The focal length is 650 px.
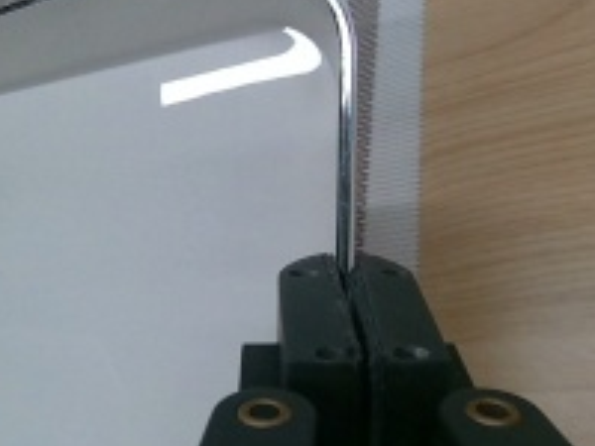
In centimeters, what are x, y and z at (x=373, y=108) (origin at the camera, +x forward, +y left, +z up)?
(18.8, -2.2, 3.2)

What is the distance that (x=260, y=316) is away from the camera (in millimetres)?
123

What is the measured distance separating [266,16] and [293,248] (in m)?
0.054

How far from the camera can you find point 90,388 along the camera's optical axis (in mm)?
141

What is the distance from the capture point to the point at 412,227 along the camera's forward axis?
0.164 metres

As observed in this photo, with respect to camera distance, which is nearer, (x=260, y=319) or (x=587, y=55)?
(x=260, y=319)

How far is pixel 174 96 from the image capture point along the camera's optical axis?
160 millimetres

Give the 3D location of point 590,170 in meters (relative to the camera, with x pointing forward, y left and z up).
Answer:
(0.149, -0.066, 0.012)

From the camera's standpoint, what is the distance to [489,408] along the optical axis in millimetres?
70

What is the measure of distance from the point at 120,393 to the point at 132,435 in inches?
0.40

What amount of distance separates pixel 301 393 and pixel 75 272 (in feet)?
0.328

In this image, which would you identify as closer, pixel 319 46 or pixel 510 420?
pixel 510 420

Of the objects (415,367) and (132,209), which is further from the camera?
(132,209)

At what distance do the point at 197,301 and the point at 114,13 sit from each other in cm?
7.2

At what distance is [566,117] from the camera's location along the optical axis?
15.8cm

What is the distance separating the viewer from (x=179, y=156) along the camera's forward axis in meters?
0.151

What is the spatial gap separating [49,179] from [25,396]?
0.055m

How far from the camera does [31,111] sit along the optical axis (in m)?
0.176

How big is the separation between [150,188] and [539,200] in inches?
3.57

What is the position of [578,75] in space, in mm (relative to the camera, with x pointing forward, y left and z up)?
(162, -69, 36)

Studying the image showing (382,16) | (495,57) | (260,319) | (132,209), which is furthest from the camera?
(382,16)

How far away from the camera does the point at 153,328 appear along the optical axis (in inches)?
5.44

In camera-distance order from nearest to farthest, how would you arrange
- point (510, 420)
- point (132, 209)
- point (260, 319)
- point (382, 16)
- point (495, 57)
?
point (510, 420), point (260, 319), point (132, 209), point (495, 57), point (382, 16)
